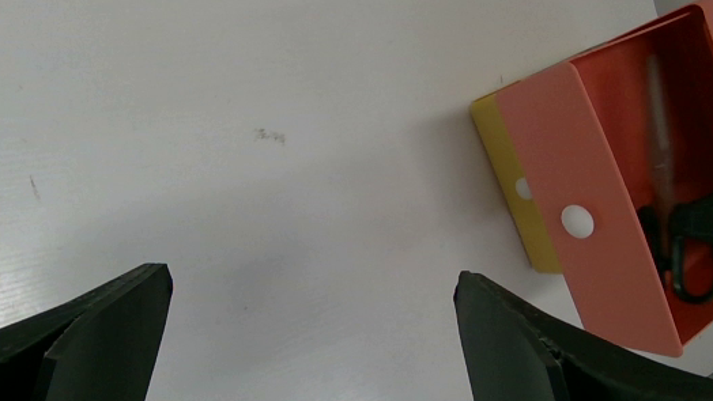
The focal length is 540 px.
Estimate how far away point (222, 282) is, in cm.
40.3
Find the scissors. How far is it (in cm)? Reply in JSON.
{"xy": [671, 248], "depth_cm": 32.7}
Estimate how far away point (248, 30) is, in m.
0.431
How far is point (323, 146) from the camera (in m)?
0.450
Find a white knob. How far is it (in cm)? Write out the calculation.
Pixel: (577, 220)
Endpoints: (565, 208), (591, 234)
Size in the image = sqrt((591 - 565)**2 + (234 - 208)**2) = 37 px
Actual size ~ 2.2 cm
Depth = focal length * actual size / size in the image = 540 * 2.2 / 37 = 32.1 cm
